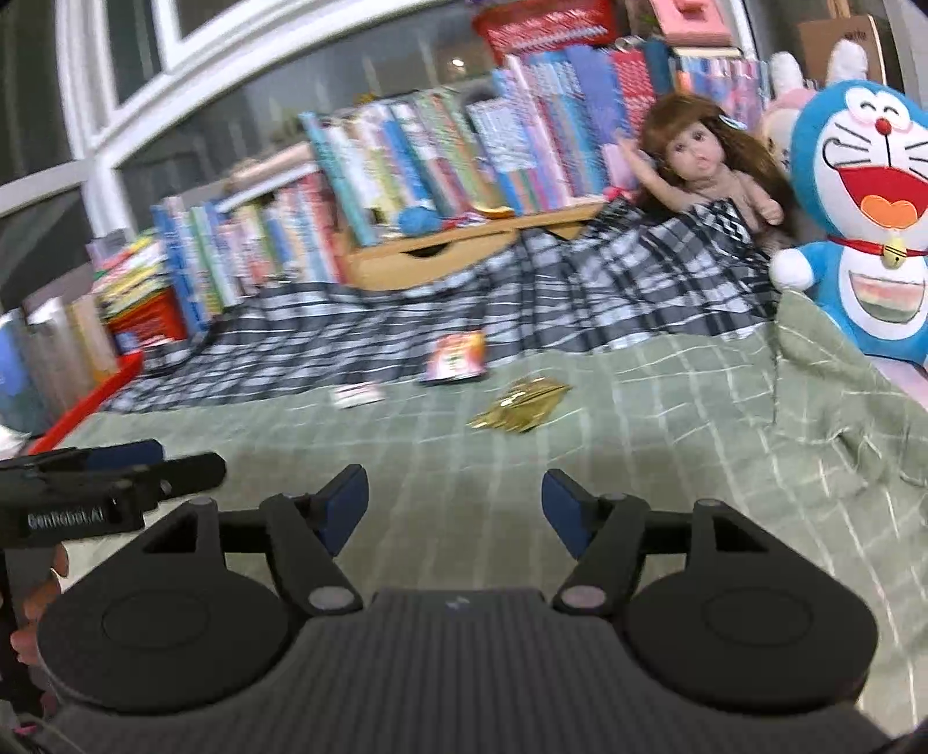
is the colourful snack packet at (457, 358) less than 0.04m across no
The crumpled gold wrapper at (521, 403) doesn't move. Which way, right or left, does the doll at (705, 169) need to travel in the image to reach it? left
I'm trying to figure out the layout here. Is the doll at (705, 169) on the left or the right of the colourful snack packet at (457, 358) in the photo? right
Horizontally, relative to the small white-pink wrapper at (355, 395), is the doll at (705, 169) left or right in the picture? right
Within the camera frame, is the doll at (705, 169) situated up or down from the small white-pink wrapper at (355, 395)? up
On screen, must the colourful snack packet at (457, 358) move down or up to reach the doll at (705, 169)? up
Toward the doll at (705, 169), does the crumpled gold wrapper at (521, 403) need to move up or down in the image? up
